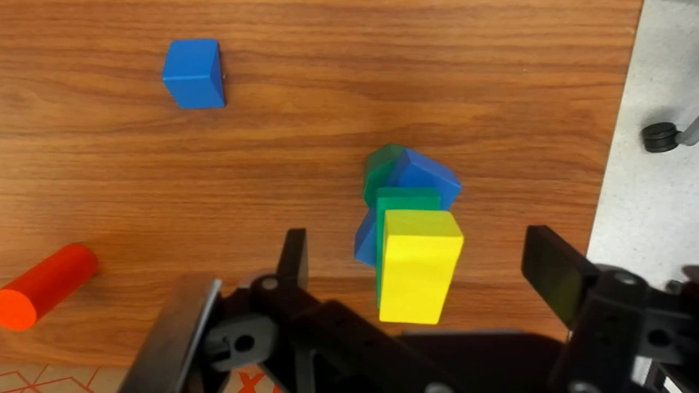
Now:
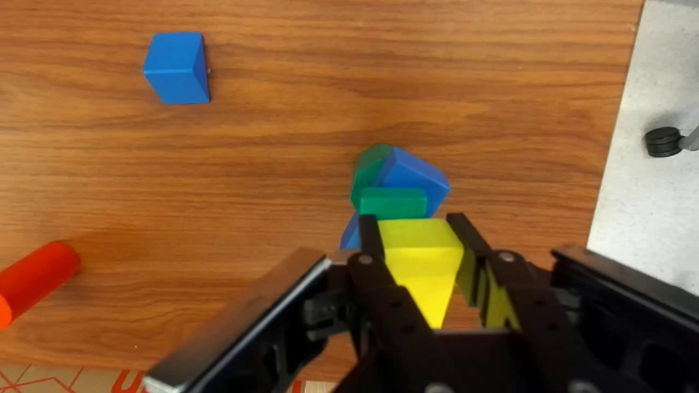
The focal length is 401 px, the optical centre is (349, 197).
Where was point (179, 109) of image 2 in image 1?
[195, 113]
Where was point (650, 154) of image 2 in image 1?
[647, 149]
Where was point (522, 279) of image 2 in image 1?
on the gripper
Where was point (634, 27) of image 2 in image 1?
[633, 30]
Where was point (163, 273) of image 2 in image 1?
[178, 273]
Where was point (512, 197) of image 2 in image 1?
[517, 194]
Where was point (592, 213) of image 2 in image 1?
[594, 209]
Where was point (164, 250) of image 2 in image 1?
[179, 251]
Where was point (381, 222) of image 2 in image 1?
moved
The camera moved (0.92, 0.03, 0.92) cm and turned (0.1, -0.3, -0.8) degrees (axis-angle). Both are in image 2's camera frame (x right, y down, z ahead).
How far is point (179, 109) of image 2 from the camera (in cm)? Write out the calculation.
In image 1: (195, 113)
Lens distortion: small
With the camera's turn undone = (195, 113) rotated by (-0.1, 0.3, 0.8) degrees = (199, 112)
Parallax in x = 199 − 179 = 20 px
Pixels from centre = 199 − 349 = -150 px
Depth = (focal length × move right − pixels from centre × move ahead) ÷ parallax = (401 × 0.92 − (-150) × 0.92) ÷ 20 = (368.92 − (-138)) ÷ 20 = 506.92 ÷ 20 = 25.3 cm
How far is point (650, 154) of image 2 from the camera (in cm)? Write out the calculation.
In image 1: (647, 149)
Lens distortion: small
With the camera's turn undone = (647, 149) rotated by (-0.1, 0.3, 0.8) degrees = (651, 154)
Parallax in x = 651 − 650 = 1 px, too small to triangulate
Estimated depth ≈ 98.2 cm
